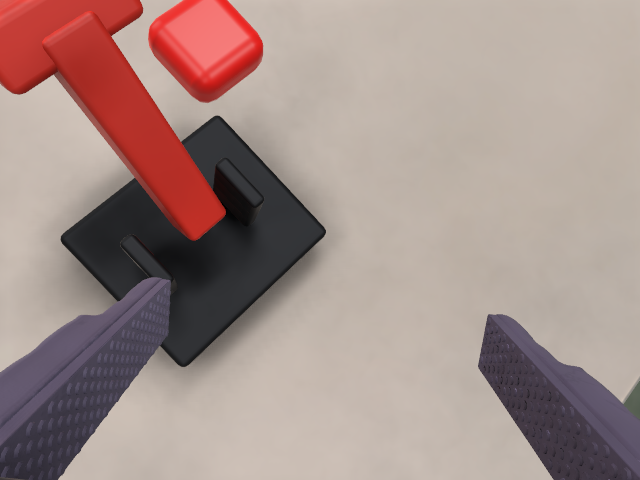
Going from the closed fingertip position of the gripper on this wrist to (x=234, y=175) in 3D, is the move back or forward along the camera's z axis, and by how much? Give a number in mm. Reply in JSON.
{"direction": "forward", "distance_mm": 91}

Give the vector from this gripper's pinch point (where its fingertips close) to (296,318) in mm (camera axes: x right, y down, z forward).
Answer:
(-21, 27, 185)

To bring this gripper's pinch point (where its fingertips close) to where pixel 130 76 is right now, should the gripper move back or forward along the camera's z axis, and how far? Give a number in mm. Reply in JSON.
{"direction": "forward", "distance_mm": 27}

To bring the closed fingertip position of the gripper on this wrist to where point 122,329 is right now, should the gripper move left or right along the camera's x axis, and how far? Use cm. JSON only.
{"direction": "left", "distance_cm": 6.3}

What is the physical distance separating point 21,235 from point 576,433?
362 mm

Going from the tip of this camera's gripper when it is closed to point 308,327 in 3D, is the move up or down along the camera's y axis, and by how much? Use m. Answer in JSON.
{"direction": "down", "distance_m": 0.034}

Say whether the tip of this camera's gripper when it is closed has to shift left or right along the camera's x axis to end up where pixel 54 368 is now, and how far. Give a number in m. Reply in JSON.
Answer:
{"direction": "left", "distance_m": 0.068}

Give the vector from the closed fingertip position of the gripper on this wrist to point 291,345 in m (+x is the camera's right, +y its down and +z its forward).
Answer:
(-0.025, 0.047, 0.180)

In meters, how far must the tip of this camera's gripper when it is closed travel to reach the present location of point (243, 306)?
0.149

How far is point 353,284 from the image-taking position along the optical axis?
1.331 ft

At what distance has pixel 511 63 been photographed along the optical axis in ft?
1.582

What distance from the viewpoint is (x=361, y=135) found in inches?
16.98

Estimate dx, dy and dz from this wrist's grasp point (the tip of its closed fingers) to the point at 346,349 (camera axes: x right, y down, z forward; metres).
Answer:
(0.018, 0.052, 0.189)

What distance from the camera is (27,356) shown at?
0.127 meters

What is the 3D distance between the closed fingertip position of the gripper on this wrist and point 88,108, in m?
0.146

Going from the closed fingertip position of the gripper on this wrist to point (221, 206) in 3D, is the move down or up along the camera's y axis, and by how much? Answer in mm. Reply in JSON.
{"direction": "up", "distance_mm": 54}

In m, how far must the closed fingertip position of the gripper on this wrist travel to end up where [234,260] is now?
0.156

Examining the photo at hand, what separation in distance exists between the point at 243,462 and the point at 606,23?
1.793 ft

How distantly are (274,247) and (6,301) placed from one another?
0.188 metres

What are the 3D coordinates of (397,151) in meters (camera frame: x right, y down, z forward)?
(0.068, -0.077, 0.437)
